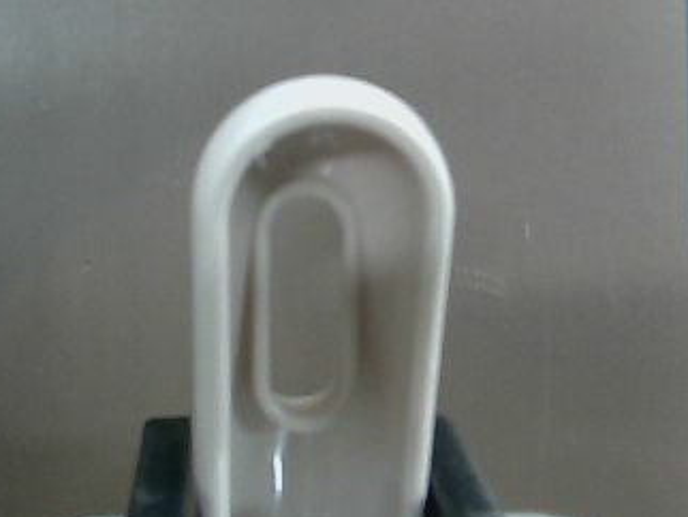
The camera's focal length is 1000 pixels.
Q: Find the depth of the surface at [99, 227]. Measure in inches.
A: about 8.2 inches
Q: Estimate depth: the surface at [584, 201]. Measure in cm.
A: about 22.3 centimeters
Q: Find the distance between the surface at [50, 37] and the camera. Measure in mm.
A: about 202 millimeters
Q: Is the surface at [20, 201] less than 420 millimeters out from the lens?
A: yes
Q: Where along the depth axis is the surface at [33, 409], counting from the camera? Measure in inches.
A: about 8.2 inches
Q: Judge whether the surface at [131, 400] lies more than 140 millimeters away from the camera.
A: yes
